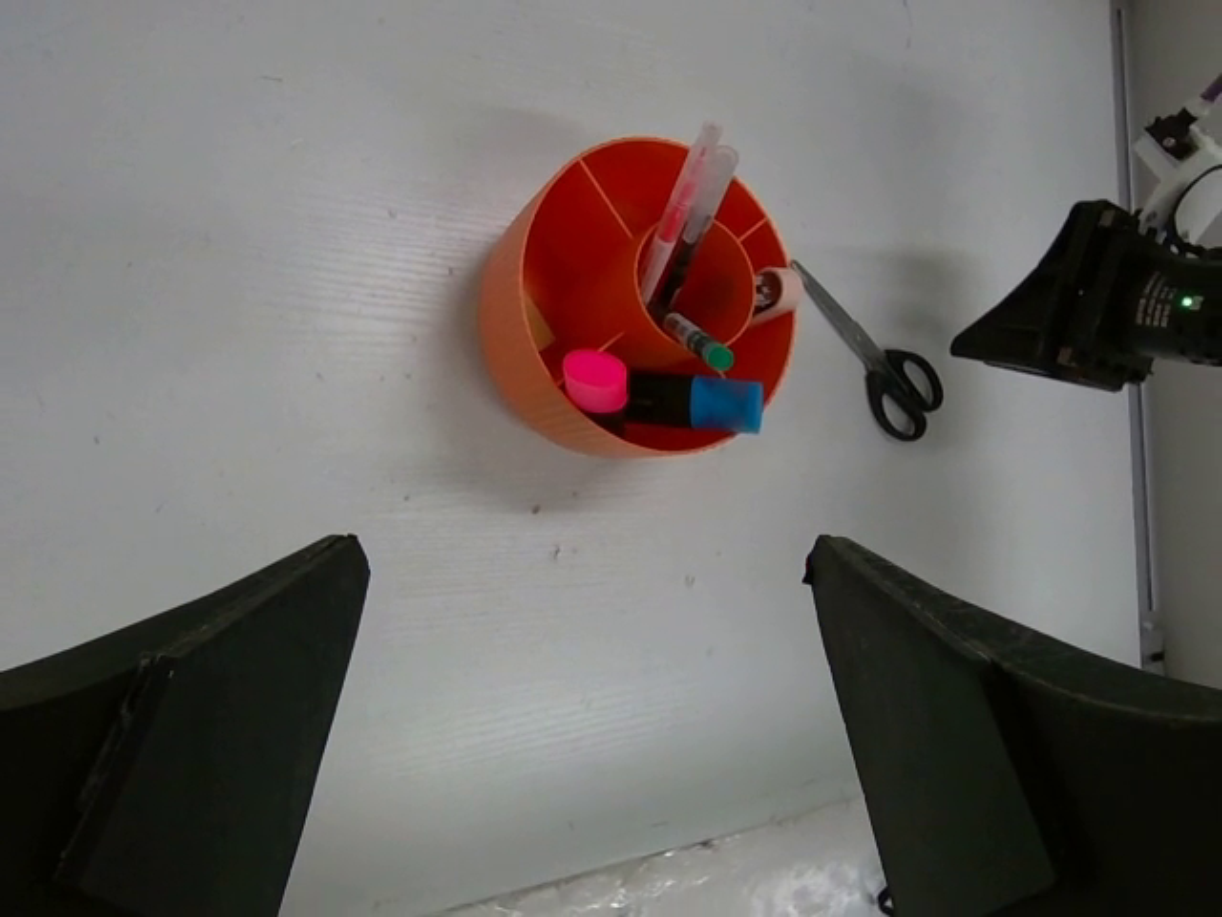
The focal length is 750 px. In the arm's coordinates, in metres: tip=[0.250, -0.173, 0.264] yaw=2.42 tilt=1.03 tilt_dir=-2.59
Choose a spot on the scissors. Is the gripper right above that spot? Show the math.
Scissors: pixel (892, 383)
Going straight down, the gripper lands at: (386, 538)
Offset right in the image: about 0.344 m
Offset up in the image: about 0.104 m
Image right, in the arm's axes = (cos(yaw), sin(yaw)) = (cos(2.42), sin(2.42)) = (-0.751, 0.661)
Image up, in the arm's axes = (-sin(yaw), cos(yaw)) = (-0.661, -0.751)
Move = offset right * image right + offset up * image up = 0.344 * (-0.751, 0.661) + 0.104 * (-0.661, -0.751) = (-0.327, 0.149) m
Target = tip + move = (0.250, -0.173) + (-0.327, 0.149) = (-0.077, -0.024) m
Length of the move = sqrt((-0.327)^2 + 0.149^2) = 0.359 m
Lined up (within 0.02 m)? 0.359 >= 0.02, so no
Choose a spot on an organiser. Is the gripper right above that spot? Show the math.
Organiser: pixel (562, 272)
Going straight down, the gripper lands at: (386, 538)
Offset right in the image: about 0.079 m
Offset up in the image: about 0.136 m
Image right, in the arm's axes = (cos(yaw), sin(yaw)) = (cos(2.42), sin(2.42)) = (-0.751, 0.661)
Image up, in the arm's axes = (-sin(yaw), cos(yaw)) = (-0.661, -0.751)
Move = offset right * image right + offset up * image up = 0.079 * (-0.751, 0.661) + 0.136 * (-0.661, -0.751) = (-0.149, -0.050) m
Target = tip + move = (0.250, -0.173) + (-0.149, -0.050) = (0.101, -0.223) m
Length of the move = sqrt((-0.149)^2 + (-0.050)^2) = 0.157 m
Lined up (within 0.02 m)? 0.157 >= 0.02, so no
